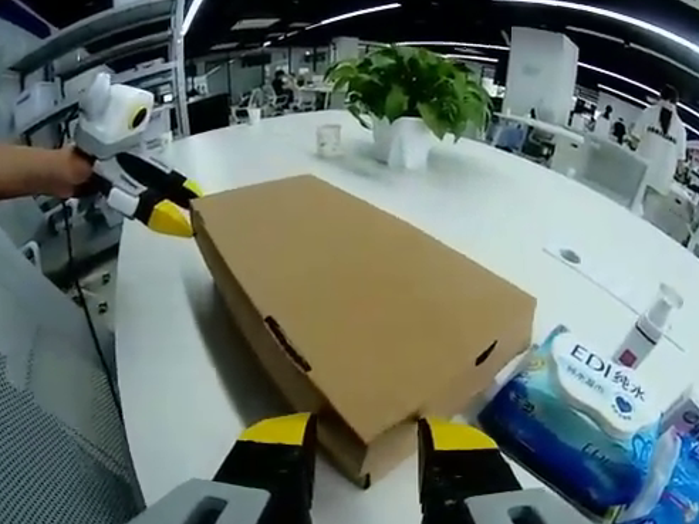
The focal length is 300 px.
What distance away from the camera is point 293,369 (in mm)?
122

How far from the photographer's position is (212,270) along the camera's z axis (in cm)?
22.2

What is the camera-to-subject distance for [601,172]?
4.006 feet

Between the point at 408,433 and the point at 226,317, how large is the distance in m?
0.235

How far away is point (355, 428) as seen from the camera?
0.093m

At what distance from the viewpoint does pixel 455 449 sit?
7.7cm

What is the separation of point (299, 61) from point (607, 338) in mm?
7370

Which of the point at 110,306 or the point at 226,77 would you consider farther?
the point at 226,77

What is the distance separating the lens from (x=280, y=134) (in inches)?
41.74

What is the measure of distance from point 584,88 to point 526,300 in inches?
273.58

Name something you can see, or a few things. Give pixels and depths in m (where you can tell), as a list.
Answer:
- box [353,291]: 0.154 m
- small bottle [651,318]

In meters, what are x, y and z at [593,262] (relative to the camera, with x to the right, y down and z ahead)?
(0.402, -0.007, 0.379)

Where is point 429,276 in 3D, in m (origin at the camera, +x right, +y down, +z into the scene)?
(0.045, 0.008, 0.165)

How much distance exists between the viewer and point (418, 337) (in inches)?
5.06

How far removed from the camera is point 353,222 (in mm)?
221

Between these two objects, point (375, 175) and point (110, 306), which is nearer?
point (375, 175)

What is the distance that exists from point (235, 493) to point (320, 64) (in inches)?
292.07

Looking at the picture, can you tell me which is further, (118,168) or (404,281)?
(118,168)
